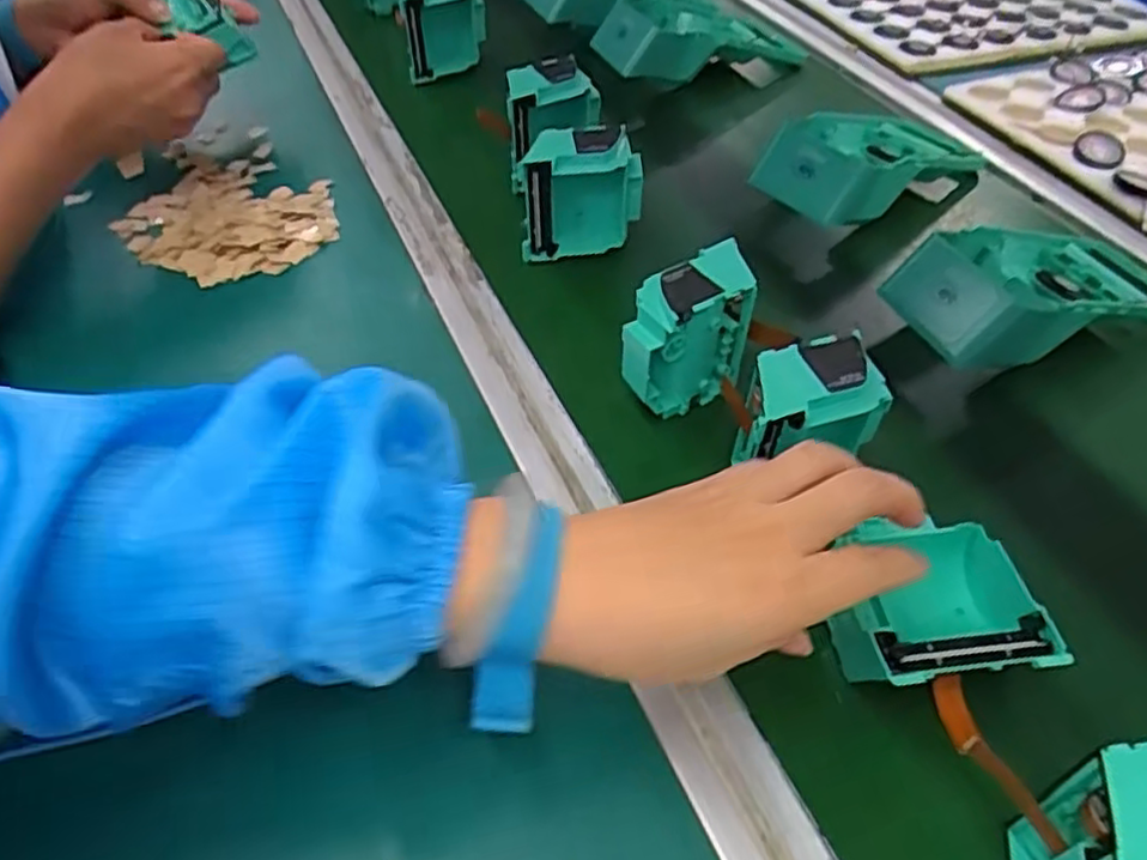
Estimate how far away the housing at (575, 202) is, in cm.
53.0
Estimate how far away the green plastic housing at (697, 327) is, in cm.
42.8
